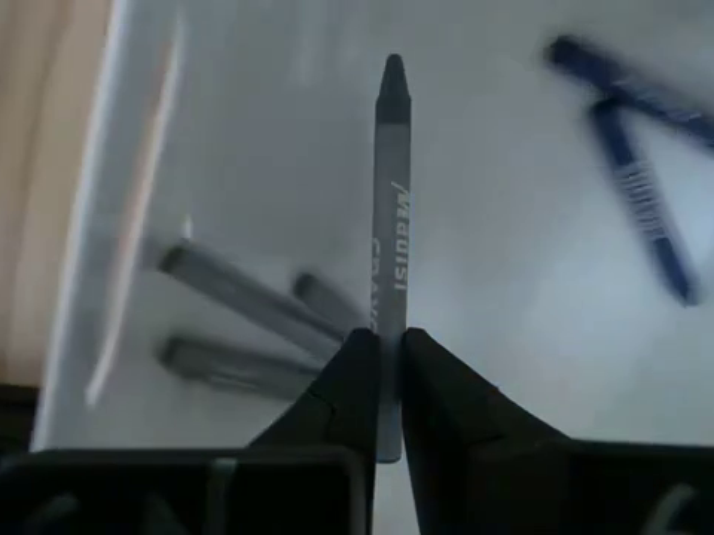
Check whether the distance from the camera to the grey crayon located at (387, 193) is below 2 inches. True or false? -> false
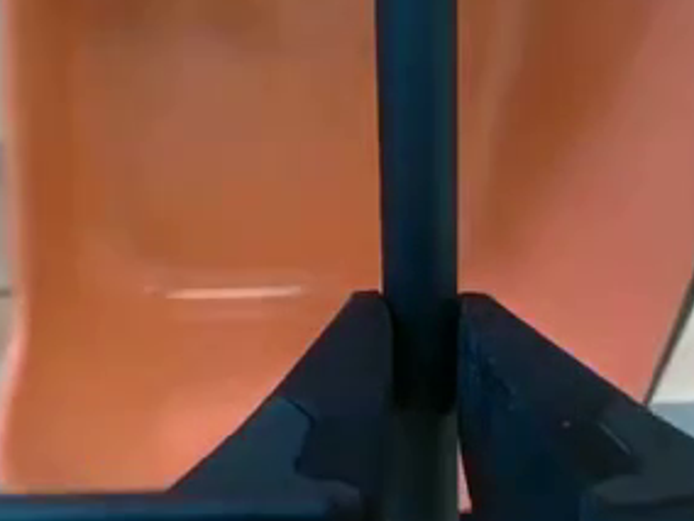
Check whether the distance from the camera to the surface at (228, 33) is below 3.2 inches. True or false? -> false
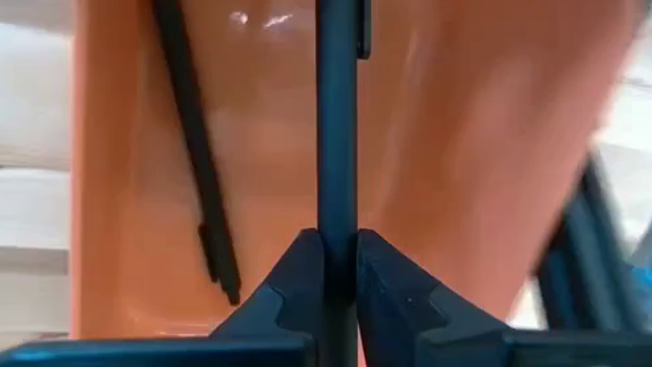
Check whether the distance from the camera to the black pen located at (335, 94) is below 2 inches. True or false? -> false
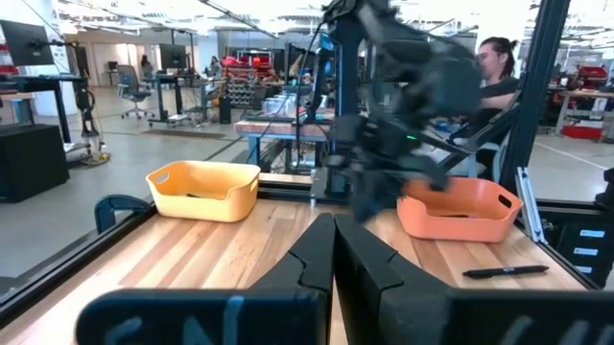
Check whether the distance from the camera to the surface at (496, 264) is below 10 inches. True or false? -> false
